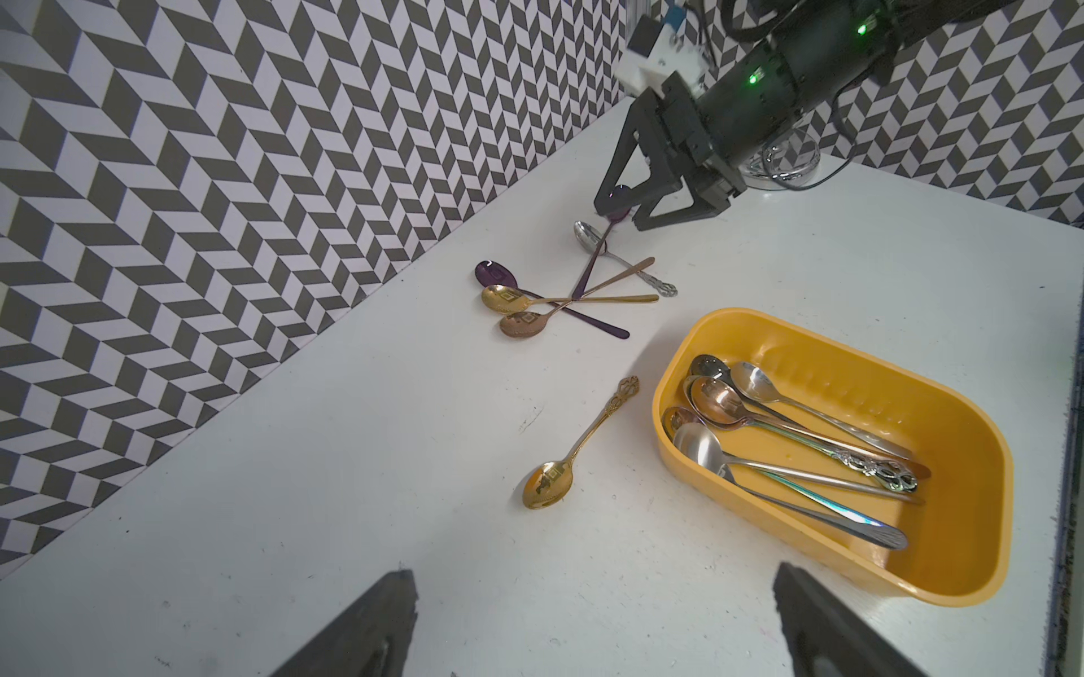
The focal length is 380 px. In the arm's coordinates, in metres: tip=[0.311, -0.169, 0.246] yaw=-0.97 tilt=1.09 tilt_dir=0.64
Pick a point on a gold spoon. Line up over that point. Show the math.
Gold spoon: pixel (547, 485)
Going straight down, the gripper lands at: (594, 621)
Error right in the picture ~ -0.035 m
Error up in the picture ~ 0.093 m
Picture right, in the arm's axes = (cos(yaw), sin(yaw)) = (cos(-0.97), sin(-0.97)) = (0.565, -0.825)
Picture up, in the arm's axes = (-sin(yaw), cos(yaw)) = (0.825, 0.565)
Move = error right * picture right + error up * picture up = -0.035 * (0.565, -0.825) + 0.093 * (0.825, 0.565) = (0.057, 0.081) m
Goal = tip + move = (0.311, -0.169) + (0.057, 0.081) = (0.368, -0.088) m
Length of the move = sqrt(0.057**2 + 0.081**2) = 0.099 m
Lined up before the move (within 0.02 m)? 0.099 >= 0.02, so no
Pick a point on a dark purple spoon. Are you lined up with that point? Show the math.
Dark purple spoon: pixel (491, 273)
Going straight down, the gripper lands at: (594, 621)
Error right in the picture ~ -0.113 m
Error up in the picture ~ 0.348 m
Picture right, in the arm's axes = (cos(yaw), sin(yaw)) = (cos(-0.97), sin(-0.97)) = (0.565, -0.825)
Picture up, in the arm's axes = (-sin(yaw), cos(yaw)) = (0.825, 0.565)
Move = error right * picture right + error up * picture up = -0.113 * (0.565, -0.825) + 0.348 * (0.825, 0.565) = (0.223, 0.290) m
Goal = tip + move = (0.311, -0.169) + (0.223, 0.290) = (0.534, 0.121) m
Length of the move = sqrt(0.223**2 + 0.290**2) = 0.366 m
Lined up (within 0.02 m)? 0.366 >= 0.02, so no
